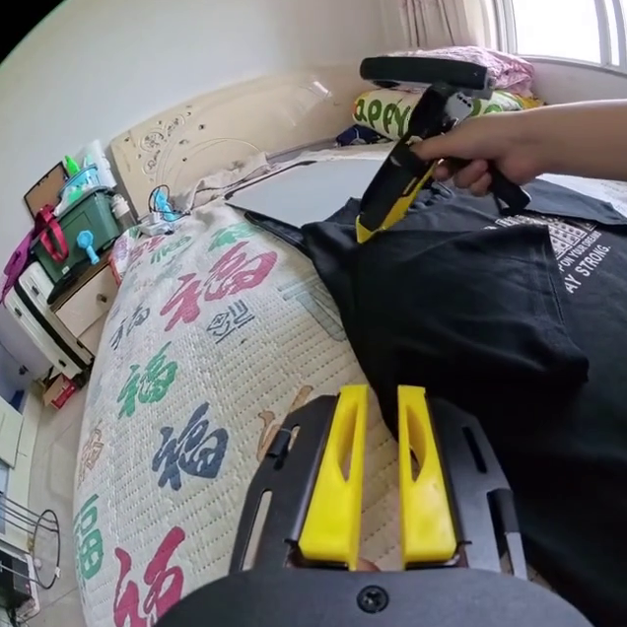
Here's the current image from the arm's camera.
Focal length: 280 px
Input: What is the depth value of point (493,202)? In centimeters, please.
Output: 36.0 centimeters
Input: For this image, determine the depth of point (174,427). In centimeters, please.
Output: 21.3 centimeters
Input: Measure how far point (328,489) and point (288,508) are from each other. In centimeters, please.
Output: 1.3 centimeters
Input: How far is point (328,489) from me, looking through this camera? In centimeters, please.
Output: 6.7 centimeters
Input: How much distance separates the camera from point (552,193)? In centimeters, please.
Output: 36.7 centimeters
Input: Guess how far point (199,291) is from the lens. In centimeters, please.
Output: 42.2 centimeters
